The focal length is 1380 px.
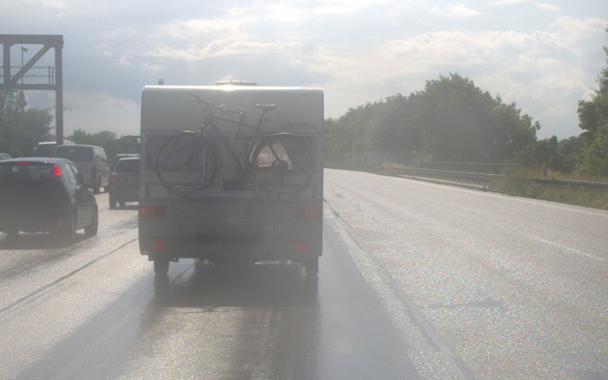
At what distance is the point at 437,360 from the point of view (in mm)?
10403

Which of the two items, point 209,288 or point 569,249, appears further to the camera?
point 569,249

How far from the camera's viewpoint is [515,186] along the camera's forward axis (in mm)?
63596

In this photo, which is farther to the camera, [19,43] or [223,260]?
[19,43]

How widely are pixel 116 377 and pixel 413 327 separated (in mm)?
3544

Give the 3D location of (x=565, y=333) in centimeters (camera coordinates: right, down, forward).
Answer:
(226, 123, 1189)

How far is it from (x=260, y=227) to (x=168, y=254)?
111cm

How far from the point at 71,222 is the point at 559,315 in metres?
11.4

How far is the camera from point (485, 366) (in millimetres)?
10001

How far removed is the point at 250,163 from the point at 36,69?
6062 centimetres

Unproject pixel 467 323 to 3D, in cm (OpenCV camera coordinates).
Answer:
(153, 124, 1293)

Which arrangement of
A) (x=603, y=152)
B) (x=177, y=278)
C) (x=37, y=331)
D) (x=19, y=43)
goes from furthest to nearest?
(x=19, y=43)
(x=603, y=152)
(x=177, y=278)
(x=37, y=331)

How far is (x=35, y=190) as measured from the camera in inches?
889

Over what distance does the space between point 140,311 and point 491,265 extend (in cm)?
581

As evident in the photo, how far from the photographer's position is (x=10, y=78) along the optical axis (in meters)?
74.7

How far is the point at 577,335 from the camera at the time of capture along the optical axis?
1175 centimetres

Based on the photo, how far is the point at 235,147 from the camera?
15620mm

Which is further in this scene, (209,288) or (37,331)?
(209,288)

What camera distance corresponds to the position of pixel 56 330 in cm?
1224

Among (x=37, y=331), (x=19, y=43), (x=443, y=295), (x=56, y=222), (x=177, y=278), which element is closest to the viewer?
(x=37, y=331)

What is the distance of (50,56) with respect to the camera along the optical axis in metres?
74.5

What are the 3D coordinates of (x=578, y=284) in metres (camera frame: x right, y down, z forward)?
(3.33, 1.14, 16.68)

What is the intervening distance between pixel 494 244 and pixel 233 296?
9.43m
